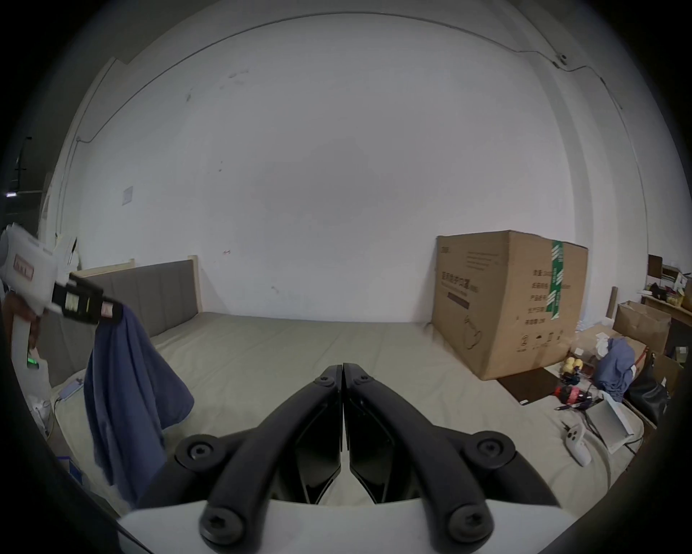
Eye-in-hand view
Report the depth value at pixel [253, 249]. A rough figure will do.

1.14 metres

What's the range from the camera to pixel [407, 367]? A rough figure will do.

0.68 metres

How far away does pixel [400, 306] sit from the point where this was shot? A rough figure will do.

1.16 metres

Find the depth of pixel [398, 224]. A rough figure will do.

1.08 metres

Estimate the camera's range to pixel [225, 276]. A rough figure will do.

1.18 metres

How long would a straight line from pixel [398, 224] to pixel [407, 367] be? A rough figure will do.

0.74 metres

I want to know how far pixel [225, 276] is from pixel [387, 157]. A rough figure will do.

1.23 metres

